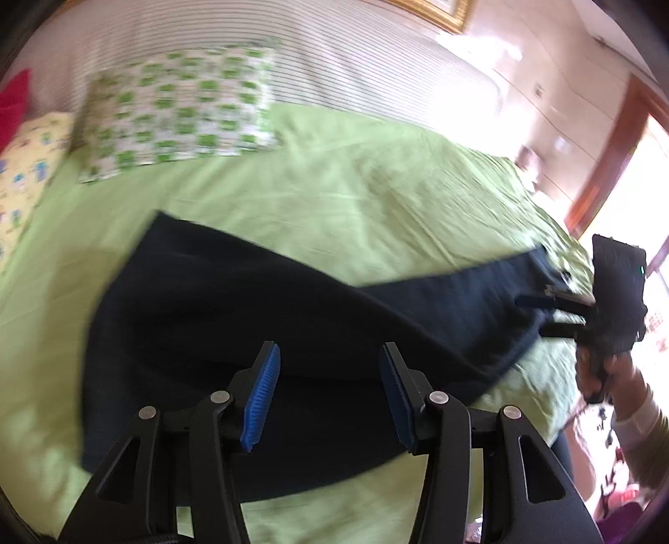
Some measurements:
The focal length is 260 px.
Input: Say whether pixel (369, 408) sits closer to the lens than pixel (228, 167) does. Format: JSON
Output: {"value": true}
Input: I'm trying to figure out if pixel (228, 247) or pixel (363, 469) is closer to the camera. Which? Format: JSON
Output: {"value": "pixel (363, 469)"}
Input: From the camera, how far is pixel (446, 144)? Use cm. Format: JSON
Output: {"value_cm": 58.3}
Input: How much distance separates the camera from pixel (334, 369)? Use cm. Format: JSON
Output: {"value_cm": 18.0}
